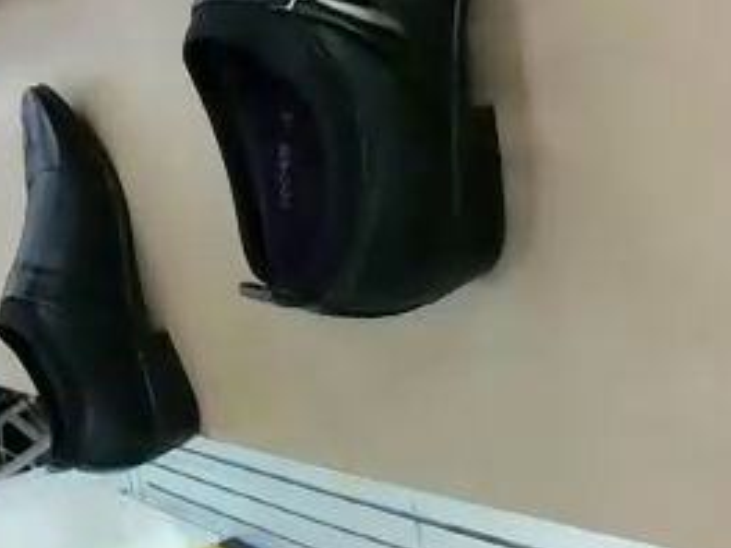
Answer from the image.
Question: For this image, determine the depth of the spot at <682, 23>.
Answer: It's roughly 0.322 meters from the lens.

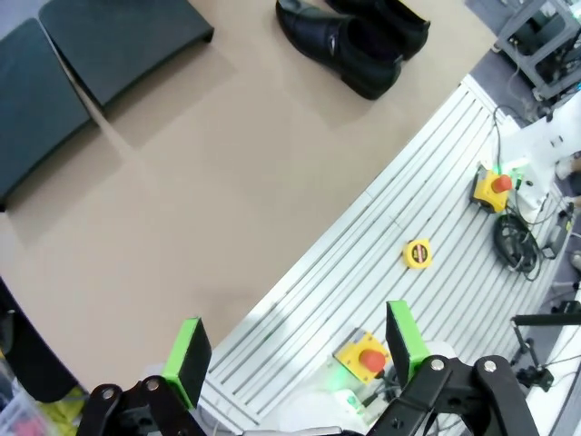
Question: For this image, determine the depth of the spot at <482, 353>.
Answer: It's roughly 0.662 meters from the lens.

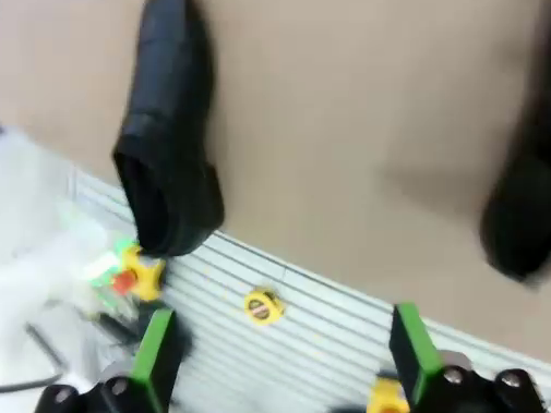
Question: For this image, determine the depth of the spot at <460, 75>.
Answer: It's roughly 0.277 meters from the lens.

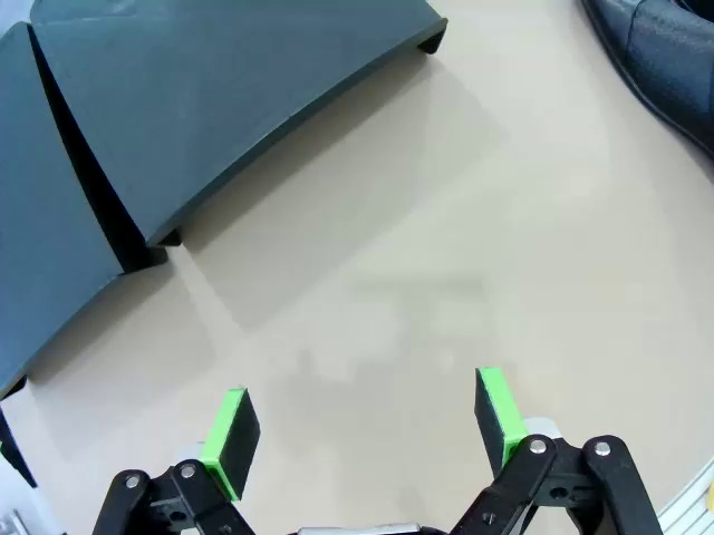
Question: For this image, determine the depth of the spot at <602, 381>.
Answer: It's roughly 0.221 meters from the lens.

